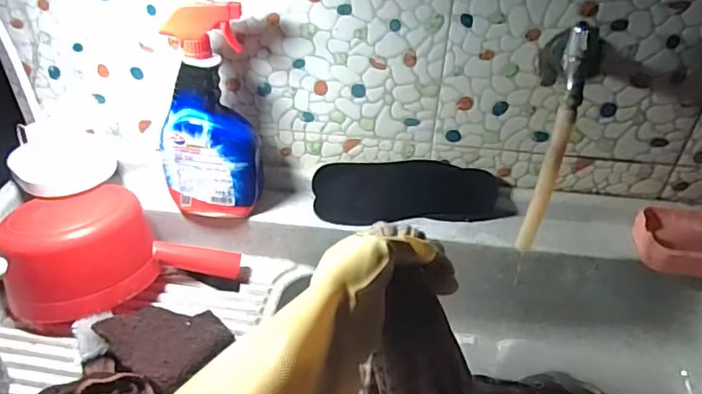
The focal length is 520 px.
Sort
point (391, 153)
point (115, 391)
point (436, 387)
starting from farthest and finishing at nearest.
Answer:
1. point (391, 153)
2. point (115, 391)
3. point (436, 387)

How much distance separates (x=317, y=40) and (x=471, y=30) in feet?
0.588

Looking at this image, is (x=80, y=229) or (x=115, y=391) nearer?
(x=115, y=391)

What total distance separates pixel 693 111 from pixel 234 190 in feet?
1.817

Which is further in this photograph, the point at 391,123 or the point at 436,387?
the point at 391,123

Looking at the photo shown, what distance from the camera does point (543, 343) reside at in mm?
733

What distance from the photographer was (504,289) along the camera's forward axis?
2.266 ft

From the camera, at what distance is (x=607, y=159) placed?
670mm

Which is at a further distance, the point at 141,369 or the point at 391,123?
the point at 391,123

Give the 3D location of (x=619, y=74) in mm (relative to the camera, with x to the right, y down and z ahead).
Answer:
(302, -139, 602)

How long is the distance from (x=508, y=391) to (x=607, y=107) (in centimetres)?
37.4

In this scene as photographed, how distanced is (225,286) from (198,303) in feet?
0.146

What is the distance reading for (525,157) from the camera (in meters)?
0.685

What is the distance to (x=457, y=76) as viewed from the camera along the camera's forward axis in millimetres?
630

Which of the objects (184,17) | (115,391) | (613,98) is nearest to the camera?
(115,391)

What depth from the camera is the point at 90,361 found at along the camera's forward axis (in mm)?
543

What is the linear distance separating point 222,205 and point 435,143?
0.293 metres

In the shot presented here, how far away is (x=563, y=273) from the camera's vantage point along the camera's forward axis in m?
0.670

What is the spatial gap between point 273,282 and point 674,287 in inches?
19.68

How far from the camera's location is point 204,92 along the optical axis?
1.994 ft

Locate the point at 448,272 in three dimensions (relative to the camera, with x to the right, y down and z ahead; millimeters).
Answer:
(86, 67, 467)

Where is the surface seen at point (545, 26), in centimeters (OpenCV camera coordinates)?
(21.2, -18.8, 58.1)

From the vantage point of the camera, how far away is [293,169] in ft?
2.411
